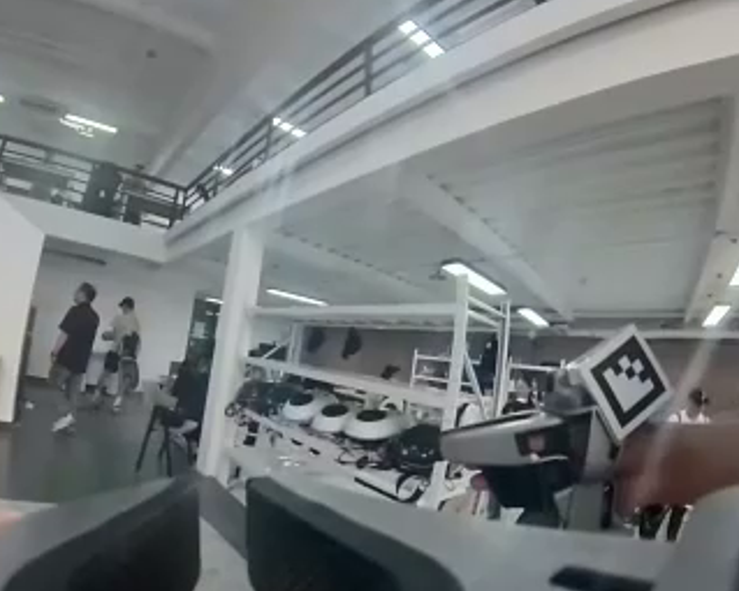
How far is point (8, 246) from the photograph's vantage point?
2090 millimetres

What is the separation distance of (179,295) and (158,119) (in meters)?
4.238

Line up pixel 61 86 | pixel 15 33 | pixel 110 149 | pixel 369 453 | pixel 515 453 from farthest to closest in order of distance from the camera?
pixel 110 149, pixel 61 86, pixel 15 33, pixel 369 453, pixel 515 453

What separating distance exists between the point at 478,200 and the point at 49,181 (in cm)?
558.1

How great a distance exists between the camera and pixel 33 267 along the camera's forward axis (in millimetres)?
2307

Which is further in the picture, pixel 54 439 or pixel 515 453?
pixel 54 439

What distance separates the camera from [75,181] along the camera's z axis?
392.7 centimetres

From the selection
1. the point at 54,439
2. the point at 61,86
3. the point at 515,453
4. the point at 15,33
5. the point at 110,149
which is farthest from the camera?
the point at 110,149

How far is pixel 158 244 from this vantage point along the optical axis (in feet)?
15.650

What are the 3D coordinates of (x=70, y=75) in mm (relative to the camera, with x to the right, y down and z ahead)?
(-5308, -4601, 4471)

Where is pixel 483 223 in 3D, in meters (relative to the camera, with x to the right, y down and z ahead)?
(1.100, -0.675, 3.530)

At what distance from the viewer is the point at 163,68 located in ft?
16.794

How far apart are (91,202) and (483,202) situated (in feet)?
17.496

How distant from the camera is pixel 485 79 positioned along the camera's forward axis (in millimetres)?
1703

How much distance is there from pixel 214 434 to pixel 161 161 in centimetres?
696.6

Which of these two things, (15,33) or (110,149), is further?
(110,149)

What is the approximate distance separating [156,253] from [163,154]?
11.678 feet

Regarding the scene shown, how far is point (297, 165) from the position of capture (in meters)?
2.596

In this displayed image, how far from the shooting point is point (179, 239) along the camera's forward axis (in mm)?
4397

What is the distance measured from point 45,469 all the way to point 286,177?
313.6 centimetres

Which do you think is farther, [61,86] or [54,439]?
[61,86]

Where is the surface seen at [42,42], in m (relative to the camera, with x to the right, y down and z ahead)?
(-5.158, -4.802, 3.559)

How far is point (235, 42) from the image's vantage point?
15.486 feet
